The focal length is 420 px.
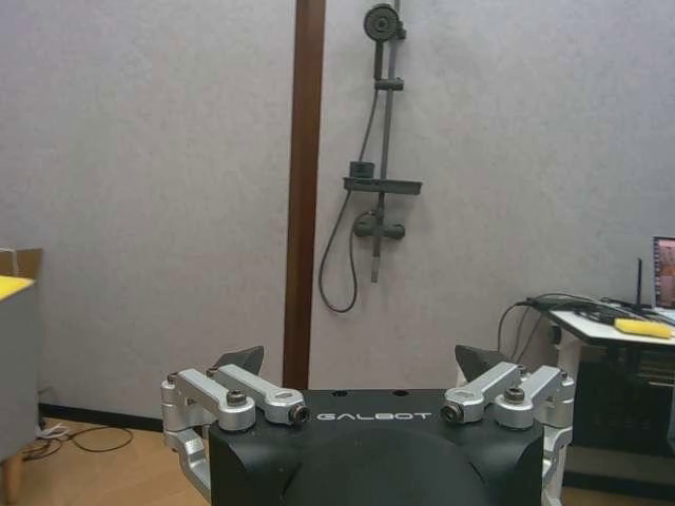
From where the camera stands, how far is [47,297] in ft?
5.920

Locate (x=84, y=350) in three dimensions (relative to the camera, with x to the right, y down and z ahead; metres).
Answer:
(-1.123, 0.405, 1.811)

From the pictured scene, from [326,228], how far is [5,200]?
1411mm

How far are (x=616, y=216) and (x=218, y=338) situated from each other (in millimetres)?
1600

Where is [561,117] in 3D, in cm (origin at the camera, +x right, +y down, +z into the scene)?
(79.4, -50.6, 147.6)

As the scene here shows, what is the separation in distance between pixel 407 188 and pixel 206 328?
0.996 m

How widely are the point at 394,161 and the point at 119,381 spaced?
150.0 centimetres

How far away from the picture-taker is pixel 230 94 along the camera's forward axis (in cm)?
160.5

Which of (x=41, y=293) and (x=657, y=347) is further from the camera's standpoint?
(x=41, y=293)

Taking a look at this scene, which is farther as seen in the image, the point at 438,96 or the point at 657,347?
the point at 438,96

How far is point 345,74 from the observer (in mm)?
1545

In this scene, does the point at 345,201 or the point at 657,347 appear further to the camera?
the point at 345,201

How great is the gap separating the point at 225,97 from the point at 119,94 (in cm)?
44.7

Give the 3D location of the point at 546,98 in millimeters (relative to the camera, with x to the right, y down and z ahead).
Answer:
(741, -574, 1474)

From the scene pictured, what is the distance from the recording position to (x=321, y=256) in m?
1.628

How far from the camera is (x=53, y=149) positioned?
5.652 ft

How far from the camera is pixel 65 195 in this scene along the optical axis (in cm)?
173.9

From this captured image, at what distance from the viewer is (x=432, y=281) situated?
1.594 metres

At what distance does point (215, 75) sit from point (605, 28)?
1419 mm

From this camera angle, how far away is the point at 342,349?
1666 millimetres

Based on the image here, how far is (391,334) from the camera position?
1.635 m
